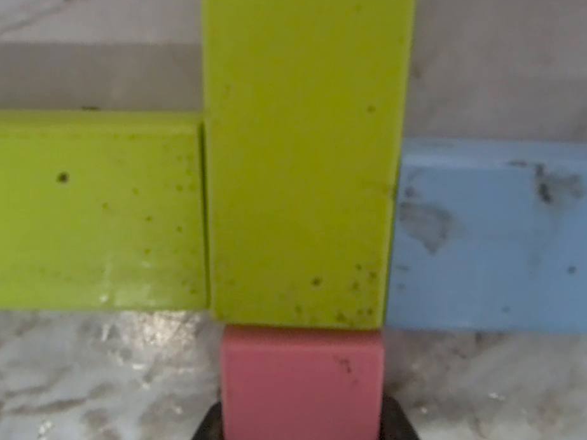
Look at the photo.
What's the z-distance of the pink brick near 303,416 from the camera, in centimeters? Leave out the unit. 7.9
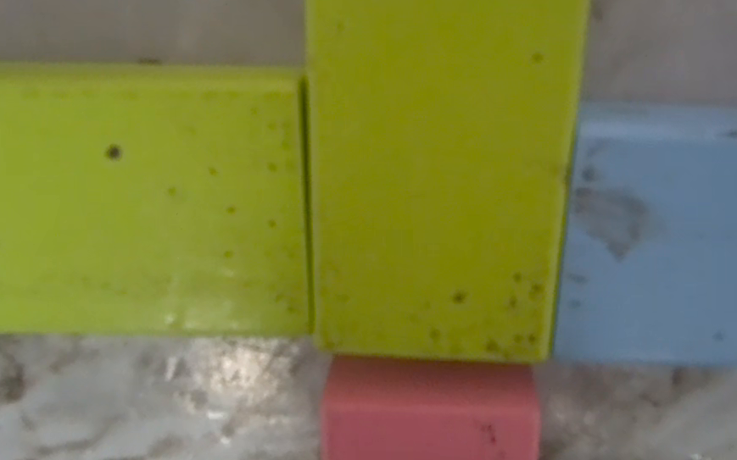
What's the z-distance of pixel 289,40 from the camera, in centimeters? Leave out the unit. 7.4
